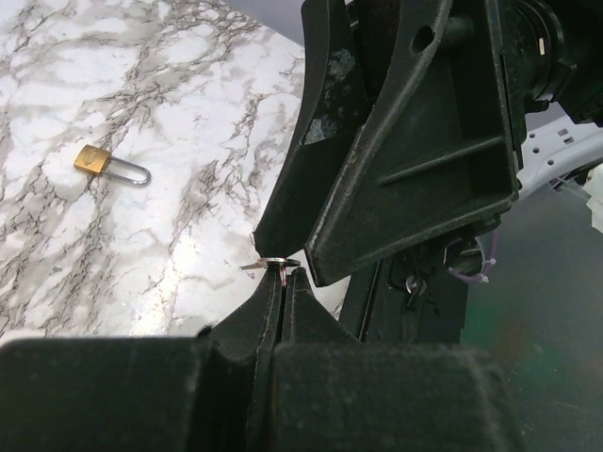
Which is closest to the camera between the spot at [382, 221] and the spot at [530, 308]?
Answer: The spot at [382, 221]
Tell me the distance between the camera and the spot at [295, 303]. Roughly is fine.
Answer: 103 mm
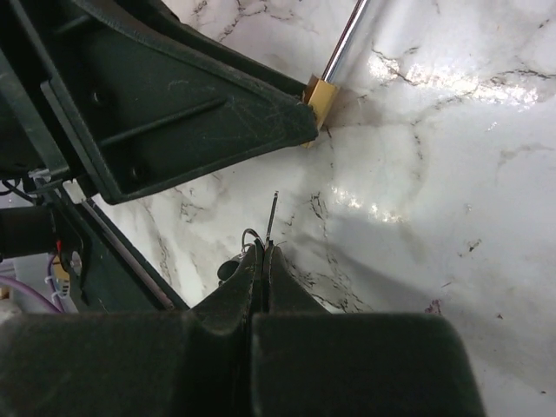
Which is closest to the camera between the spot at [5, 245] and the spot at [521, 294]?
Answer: The spot at [521, 294]
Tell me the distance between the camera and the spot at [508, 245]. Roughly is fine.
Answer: 117 mm
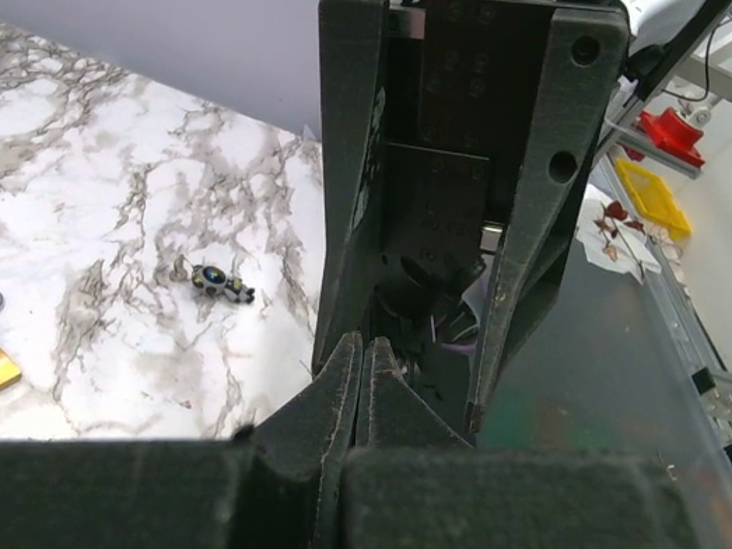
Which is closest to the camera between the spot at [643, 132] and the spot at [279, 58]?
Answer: The spot at [279, 58]
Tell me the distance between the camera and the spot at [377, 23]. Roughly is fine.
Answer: 164 mm
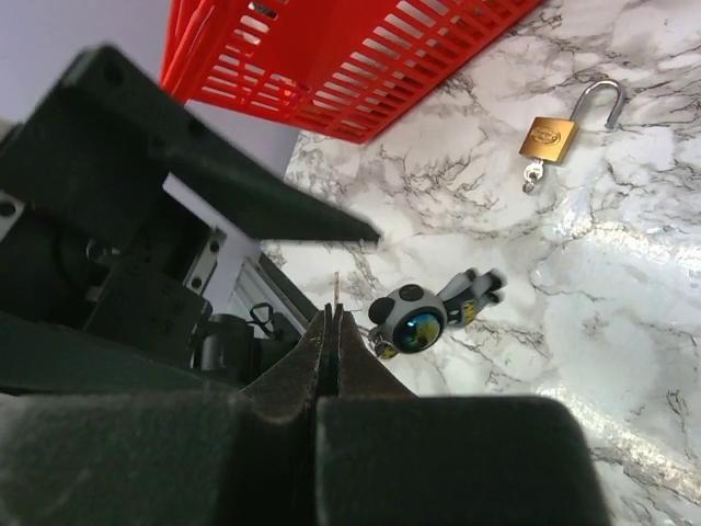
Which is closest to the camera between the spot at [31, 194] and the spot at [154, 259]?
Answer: The spot at [31, 194]
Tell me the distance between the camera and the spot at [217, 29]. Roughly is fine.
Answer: 340 mm
